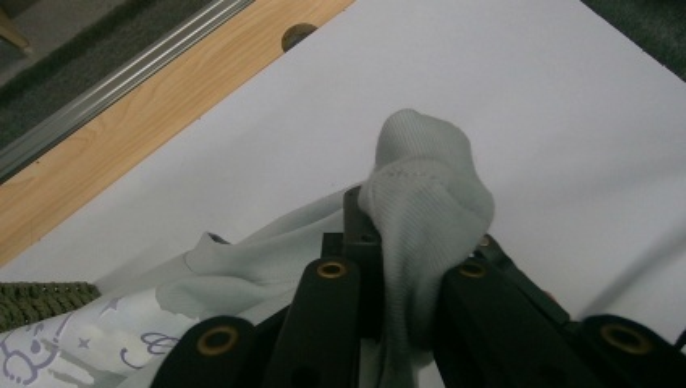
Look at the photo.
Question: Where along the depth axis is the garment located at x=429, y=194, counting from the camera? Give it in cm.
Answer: 7.9cm

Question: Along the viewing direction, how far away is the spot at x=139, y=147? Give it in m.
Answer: 0.391m

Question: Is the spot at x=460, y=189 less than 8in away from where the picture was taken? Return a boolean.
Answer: true

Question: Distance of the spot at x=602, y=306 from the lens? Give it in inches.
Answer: 12.1in

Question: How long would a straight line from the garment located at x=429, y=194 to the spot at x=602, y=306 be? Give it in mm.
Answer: 324mm

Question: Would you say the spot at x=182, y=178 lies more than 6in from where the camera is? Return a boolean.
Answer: true

